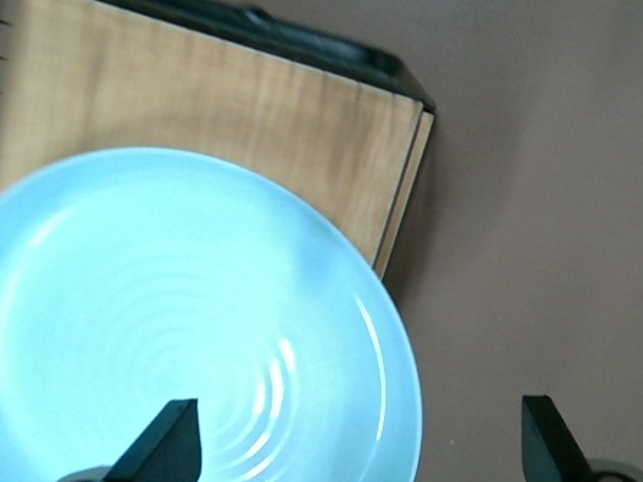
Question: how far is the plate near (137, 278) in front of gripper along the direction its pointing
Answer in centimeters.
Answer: 3.8 cm.

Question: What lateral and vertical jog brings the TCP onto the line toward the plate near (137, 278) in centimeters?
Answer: Left: 8.2 cm, up: 2.9 cm.

